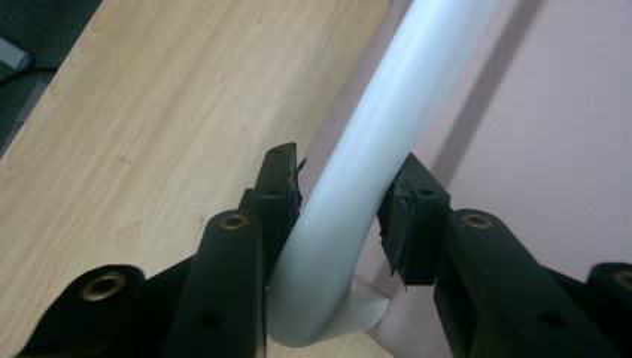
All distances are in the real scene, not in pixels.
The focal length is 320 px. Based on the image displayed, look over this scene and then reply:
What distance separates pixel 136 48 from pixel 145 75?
0.036 metres

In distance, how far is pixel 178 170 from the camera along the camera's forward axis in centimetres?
34.1

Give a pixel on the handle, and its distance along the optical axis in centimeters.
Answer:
(373, 142), 8.6 centimeters

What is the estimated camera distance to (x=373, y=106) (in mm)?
87

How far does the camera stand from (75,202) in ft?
1.139

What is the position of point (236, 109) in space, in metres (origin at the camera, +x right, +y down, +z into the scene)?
(-0.085, -0.074, 0.344)

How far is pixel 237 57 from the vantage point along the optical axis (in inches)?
13.86

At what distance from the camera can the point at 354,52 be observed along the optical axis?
34.0cm

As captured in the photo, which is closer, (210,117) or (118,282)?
(118,282)

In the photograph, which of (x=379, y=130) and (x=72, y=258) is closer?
(x=379, y=130)

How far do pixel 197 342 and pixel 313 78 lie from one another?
12.65 inches

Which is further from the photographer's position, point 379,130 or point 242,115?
point 242,115

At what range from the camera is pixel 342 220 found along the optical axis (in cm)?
8.7

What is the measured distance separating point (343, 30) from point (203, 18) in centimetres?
15.9

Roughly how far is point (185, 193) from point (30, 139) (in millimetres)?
197

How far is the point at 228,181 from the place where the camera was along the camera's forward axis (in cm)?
33.5

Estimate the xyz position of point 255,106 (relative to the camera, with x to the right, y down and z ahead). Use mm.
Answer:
(-64, -77, 343)

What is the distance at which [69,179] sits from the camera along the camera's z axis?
351 millimetres
